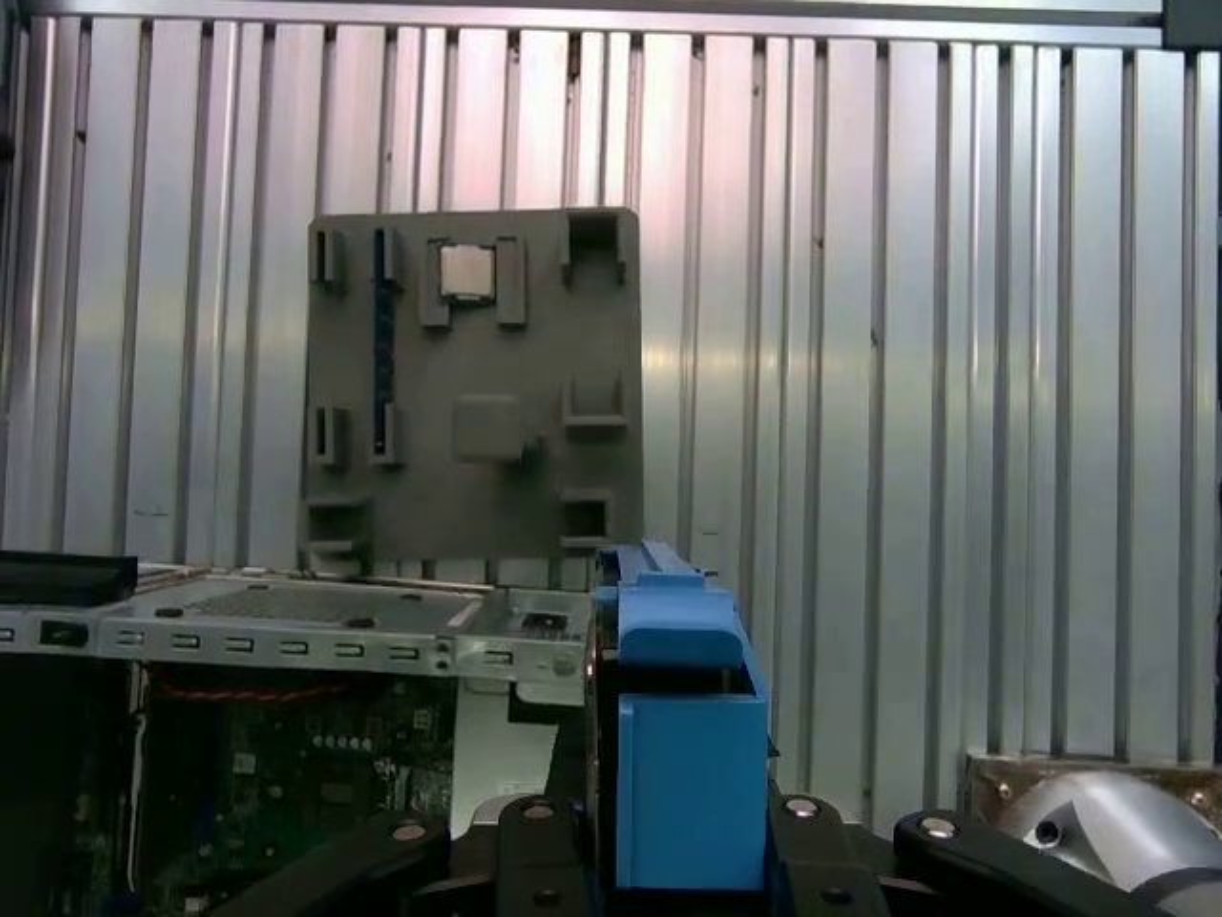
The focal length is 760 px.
Prompt: Find the true width of the grey fixture plate @ x=478, y=381. I need it in centimetres. Just the number.
Response: 20.9

Prompt: Depth reading at the bracket @ x=680, y=746 (centimetres)? Just the number.
Response: 10.9

